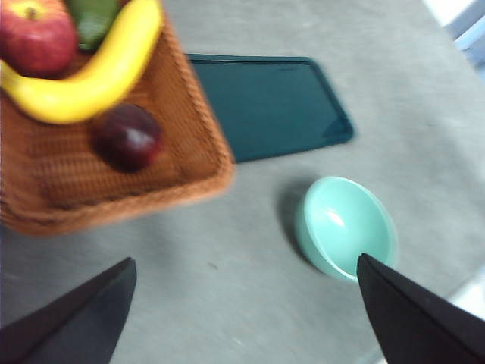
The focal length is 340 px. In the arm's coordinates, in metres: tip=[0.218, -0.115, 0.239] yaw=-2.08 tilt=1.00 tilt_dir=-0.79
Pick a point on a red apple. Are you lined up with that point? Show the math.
Red apple: pixel (37, 36)
Where the gripper would land if lowered vertically: (145, 349)
Gap right in the picture ≈ -0.142 m
Gap up in the picture ≈ 0.221 m
Picture right, in the arm's axes = (cos(yaw), sin(yaw)) = (cos(-2.08), sin(-2.08)) = (-0.487, -0.873)
Picture up, in the arm's axes = (-sin(yaw), cos(yaw)) = (0.873, -0.487)
Move = gap right × picture right + gap up × picture up = -0.142 × (-0.487, -0.873) + 0.221 × (0.873, -0.487) = (0.262, 0.016) m
Goal = tip + move = (0.218, -0.115) + (0.262, 0.016) = (0.480, -0.099) m
Distance to move = √(0.262² + 0.016²) = 0.262 m
Lined up (within 0.02 m)? 0.262 ≥ 0.02, so no
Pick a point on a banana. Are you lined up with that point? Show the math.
Banana: pixel (95, 72)
Where the gripper would land if lowered vertically: (145, 349)
Gap right in the picture ≈ -0.095 m
Gap up in the picture ≈ 0.225 m
Picture right, in the arm's axes = (cos(yaw), sin(yaw)) = (cos(-2.08), sin(-2.08)) = (-0.487, -0.873)
Picture up, in the arm's axes = (-sin(yaw), cos(yaw)) = (0.873, -0.487)
Move = gap right × picture right + gap up × picture up = -0.095 × (-0.487, -0.873) + 0.225 × (0.873, -0.487) = (0.243, -0.027) m
Goal = tip + move = (0.218, -0.115) + (0.243, -0.027) = (0.461, -0.142) m
Distance to move = √(0.243² + (-0.027)²) = 0.244 m
Lined up (within 0.02 m)? 0.244 ≥ 0.02, so no
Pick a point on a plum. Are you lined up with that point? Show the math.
Plum: pixel (127, 136)
Where the gripper would land if lowered vertically: (145, 349)
Gap right in the picture ≈ -0.054 m
Gap up in the picture ≈ 0.156 m
Picture right, in the arm's axes = (cos(yaw), sin(yaw)) = (cos(-2.08), sin(-2.08)) = (-0.487, -0.873)
Picture up, in the arm's axes = (-sin(yaw), cos(yaw)) = (0.873, -0.487)
Move = gap right × picture right + gap up × picture up = -0.054 × (-0.487, -0.873) + 0.156 × (0.873, -0.487) = (0.162, -0.029) m
Goal = tip + move = (0.218, -0.115) + (0.162, -0.029) = (0.380, -0.144) m
Distance to move = √(0.162² + (-0.029)²) = 0.165 m
Lined up (within 0.02 m)? 0.165 ≥ 0.02, so no
